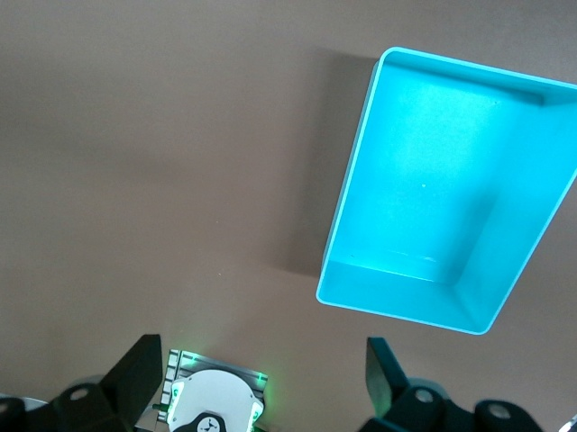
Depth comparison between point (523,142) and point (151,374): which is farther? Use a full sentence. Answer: Between point (523,142) and point (151,374), the greater distance from the camera belongs to point (523,142).
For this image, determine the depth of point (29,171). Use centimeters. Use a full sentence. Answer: By my estimate, point (29,171) is 54.2cm from the camera.
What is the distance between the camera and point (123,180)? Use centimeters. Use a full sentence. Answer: Point (123,180) is at a depth of 53.6cm.
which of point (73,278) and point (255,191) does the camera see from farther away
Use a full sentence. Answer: In terms of distance to the camera, between point (73,278) and point (255,191) the larger belongs to point (73,278).
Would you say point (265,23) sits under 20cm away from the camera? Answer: No
